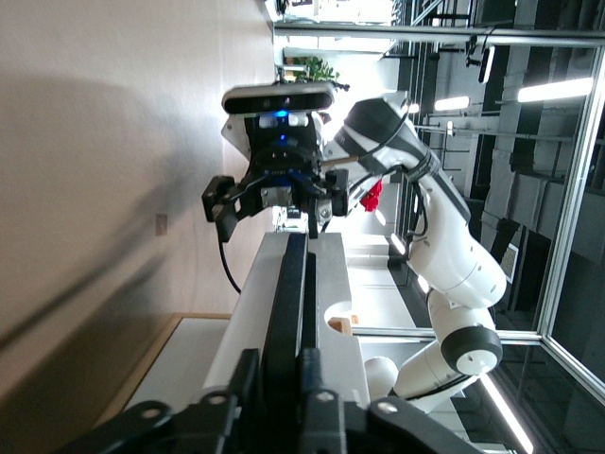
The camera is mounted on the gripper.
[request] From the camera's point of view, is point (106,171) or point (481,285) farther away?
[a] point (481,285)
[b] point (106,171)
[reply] [a]
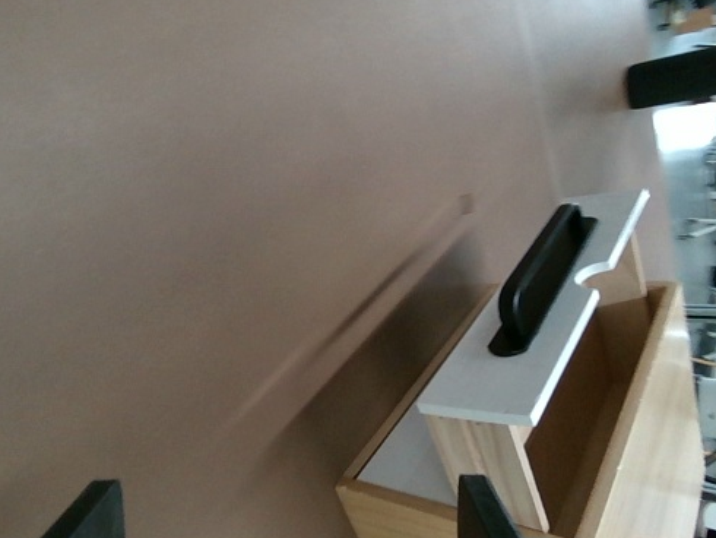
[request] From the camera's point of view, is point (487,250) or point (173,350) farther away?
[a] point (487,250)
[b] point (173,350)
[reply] [a]
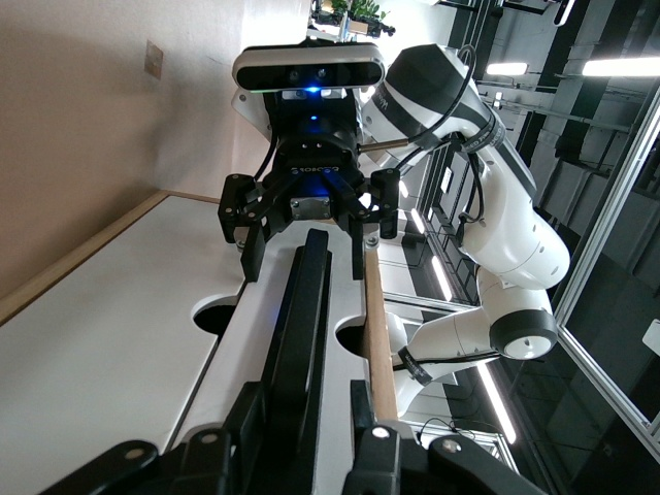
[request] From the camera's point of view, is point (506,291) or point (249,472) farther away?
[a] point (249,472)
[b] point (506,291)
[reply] [b]
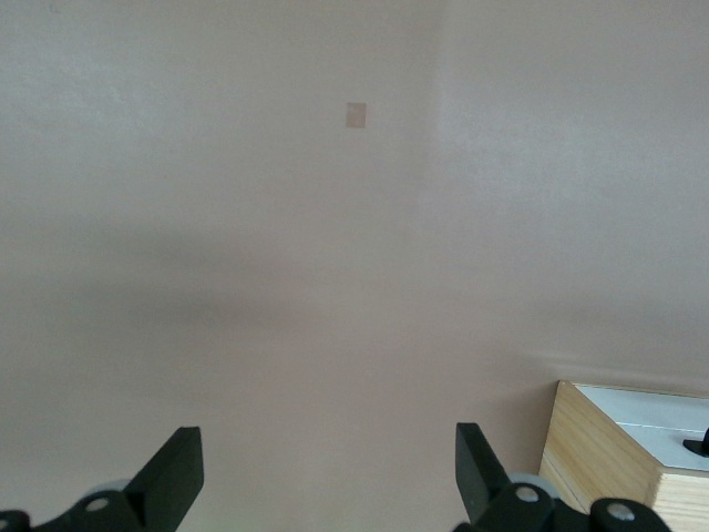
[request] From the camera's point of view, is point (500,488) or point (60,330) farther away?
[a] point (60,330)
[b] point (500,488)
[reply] [a]
